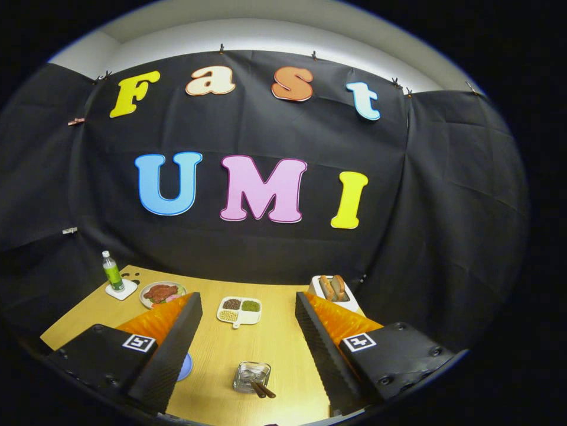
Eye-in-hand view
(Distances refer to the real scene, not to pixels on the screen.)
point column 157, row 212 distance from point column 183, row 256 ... 27.8 cm
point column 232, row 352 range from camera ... 41.2 cm
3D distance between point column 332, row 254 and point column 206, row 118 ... 92.7 cm
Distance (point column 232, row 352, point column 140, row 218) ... 79.2 cm
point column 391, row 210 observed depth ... 90.9 cm
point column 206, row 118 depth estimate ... 68.6 cm
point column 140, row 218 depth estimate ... 75.0 cm
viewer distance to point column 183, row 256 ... 82.8 cm
